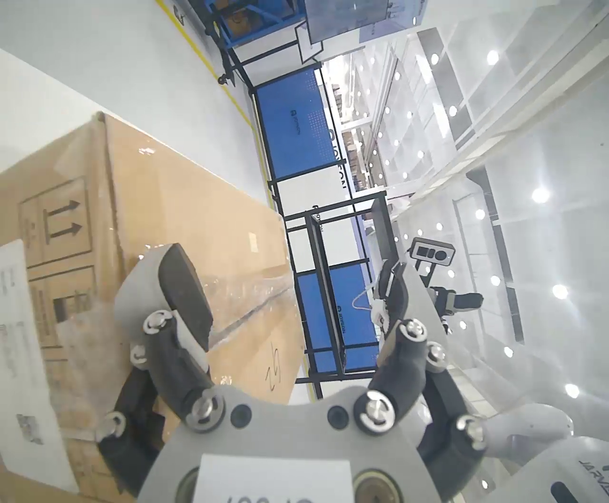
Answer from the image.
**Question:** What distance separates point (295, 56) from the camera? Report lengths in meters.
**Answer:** The camera is 2.844 meters from point (295, 56).

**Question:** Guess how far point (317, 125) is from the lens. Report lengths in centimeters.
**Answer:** I'd estimate 303.1 centimeters.

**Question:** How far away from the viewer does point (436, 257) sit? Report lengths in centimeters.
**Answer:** 39.0 centimeters, roughly.

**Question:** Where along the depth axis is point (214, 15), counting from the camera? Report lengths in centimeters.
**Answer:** 192.9 centimeters from the camera.

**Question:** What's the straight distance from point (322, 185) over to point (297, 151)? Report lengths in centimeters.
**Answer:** Around 57.9 centimeters, point to point.

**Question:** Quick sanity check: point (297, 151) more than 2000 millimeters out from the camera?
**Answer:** yes

